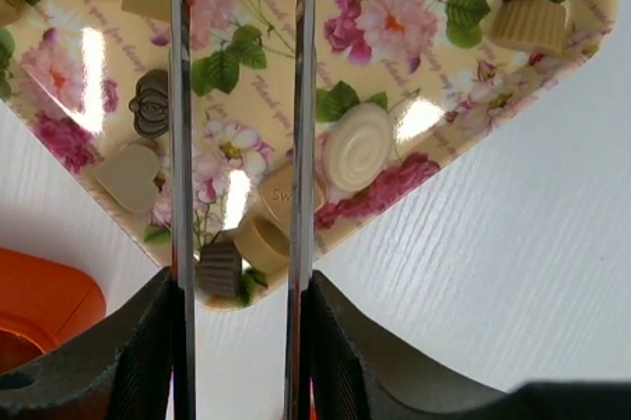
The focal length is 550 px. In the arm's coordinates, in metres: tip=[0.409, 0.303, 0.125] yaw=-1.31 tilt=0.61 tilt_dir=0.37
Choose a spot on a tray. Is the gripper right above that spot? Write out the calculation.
Tray: pixel (417, 62)
Spot straight below the gripper: (260, 200)
Error right in the picture ≈ 0.063 m
Error up in the picture ≈ 0.059 m
Picture right, in the arm's axes = (cos(yaw), sin(yaw)) = (cos(-1.31), sin(-1.31)) = (0.258, -0.966)
Picture up, in the arm's axes = (-sin(yaw), cos(yaw)) = (0.966, 0.258)
Move = error right · picture right + error up · picture up = 0.063 · (0.258, -0.966) + 0.059 · (0.966, 0.258) = (0.073, -0.046) m
New position = tip + move = (0.409, 0.303) + (0.073, -0.046) = (0.482, 0.257) m
Distance to move = √(0.073² + (-0.046)²) = 0.086 m
Lined up (within 0.02 m)? 0.086 ≥ 0.02, so no
